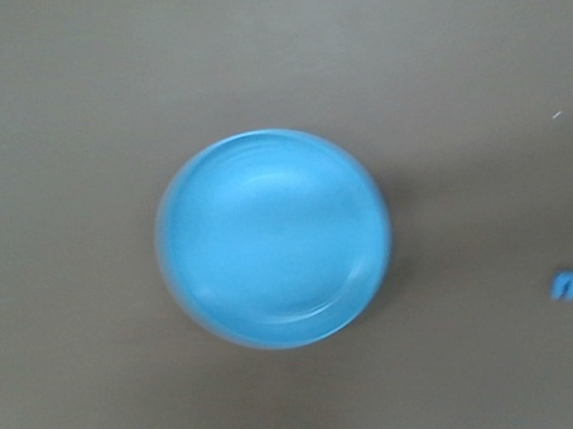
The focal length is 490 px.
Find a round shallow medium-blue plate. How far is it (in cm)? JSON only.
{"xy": [274, 232], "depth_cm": 44.3}
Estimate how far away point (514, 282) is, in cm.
46.7
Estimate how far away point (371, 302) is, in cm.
47.4
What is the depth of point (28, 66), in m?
0.41
